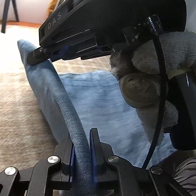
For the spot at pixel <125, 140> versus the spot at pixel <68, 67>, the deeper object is the spot at pixel <68, 67>.
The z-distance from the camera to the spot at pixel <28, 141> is 18.3 cm.
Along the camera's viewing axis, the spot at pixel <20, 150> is 16.6 cm out.
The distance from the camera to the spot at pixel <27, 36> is 39.9 cm.
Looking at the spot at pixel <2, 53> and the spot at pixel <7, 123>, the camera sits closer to the spot at pixel <7, 123>.
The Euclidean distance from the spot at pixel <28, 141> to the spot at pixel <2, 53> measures 24.5 cm.
